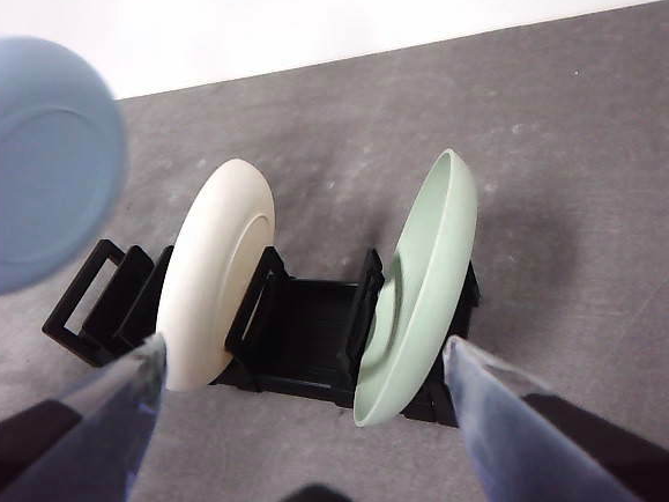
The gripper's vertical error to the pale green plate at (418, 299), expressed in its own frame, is 5.0 cm down.
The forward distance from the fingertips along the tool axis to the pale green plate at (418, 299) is 13.1 cm.
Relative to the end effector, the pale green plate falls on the right.
